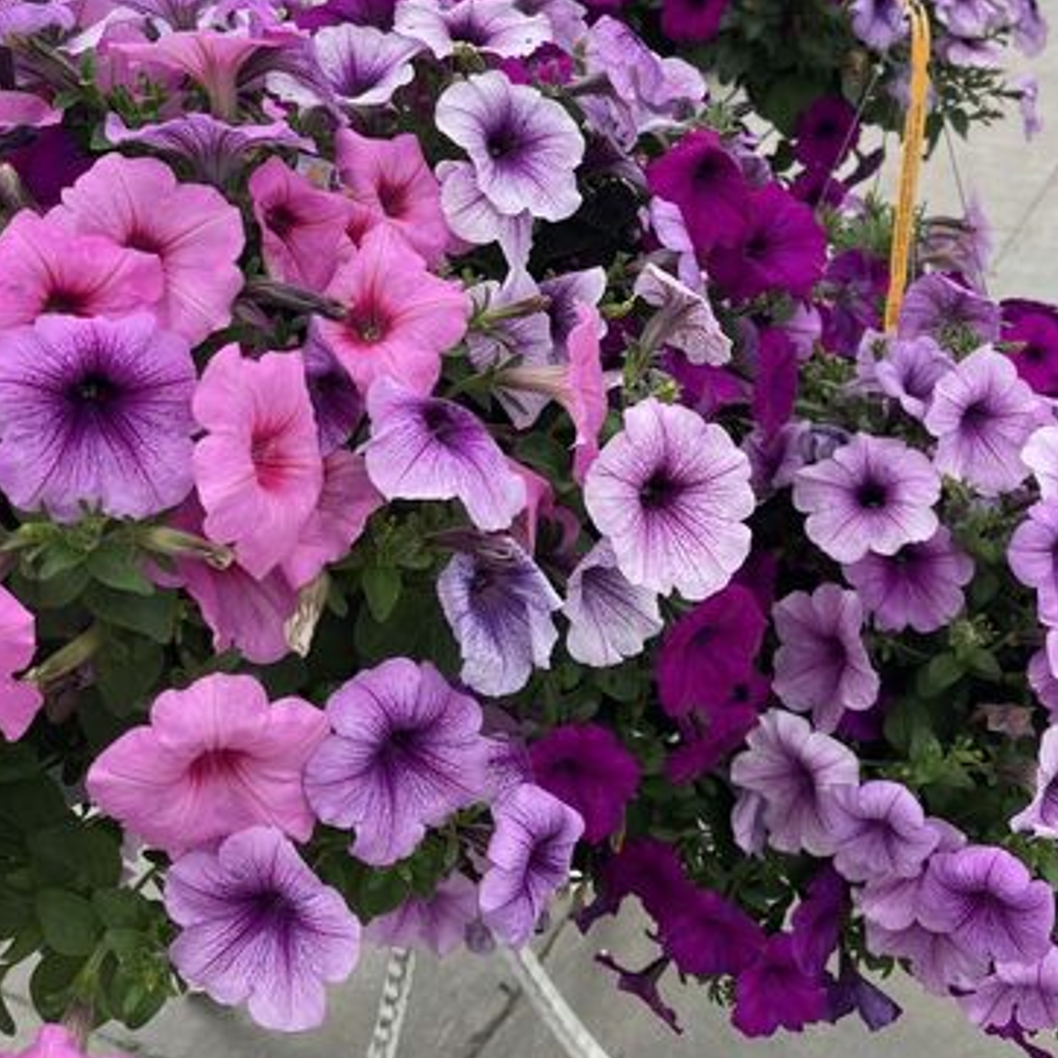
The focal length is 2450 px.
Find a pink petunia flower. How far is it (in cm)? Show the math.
Position in the image: (211, 767)
Opposite edges: (92, 796), (325, 732)
Size in pixels = √((325 − 92)² + (796 − 732)²) = 242 px
Physical size ≈ 7.7 cm
Distance from the camera = focal length × physical size ÷ size in pixels = 2450 × 7.7 ÷ 242 = 78.0 cm
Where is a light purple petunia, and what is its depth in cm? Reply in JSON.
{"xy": [92, 416], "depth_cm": 75.8}
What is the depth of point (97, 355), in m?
0.755
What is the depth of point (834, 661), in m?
0.947
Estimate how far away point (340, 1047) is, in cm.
145.3
